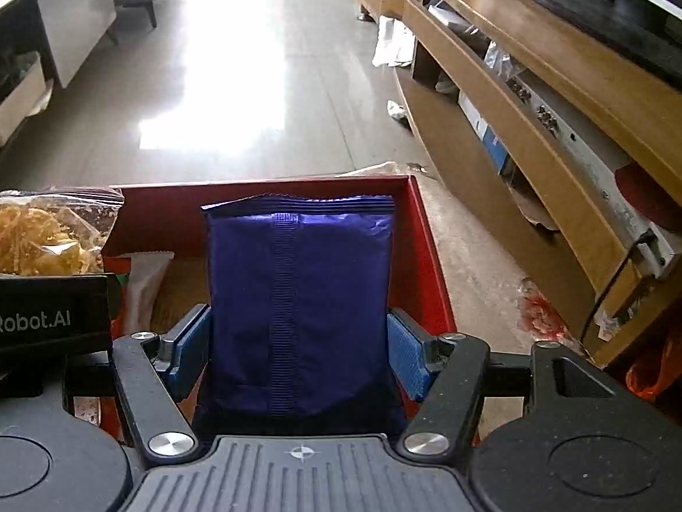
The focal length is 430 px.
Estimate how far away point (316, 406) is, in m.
0.117
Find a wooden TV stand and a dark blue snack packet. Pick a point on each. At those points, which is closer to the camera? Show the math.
Wooden TV stand: pixel (602, 90), depth ≈ 31.1 cm
Dark blue snack packet: pixel (296, 306), depth ≈ 12.5 cm
Compare the depths: 12.5 < 31.1
Closer to the camera: dark blue snack packet
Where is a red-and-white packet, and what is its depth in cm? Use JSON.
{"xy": [145, 277], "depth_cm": 27.6}
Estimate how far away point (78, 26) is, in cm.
99.9
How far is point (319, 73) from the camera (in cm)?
115.7
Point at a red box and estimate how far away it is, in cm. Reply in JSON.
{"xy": [430, 253], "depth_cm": 23.5}
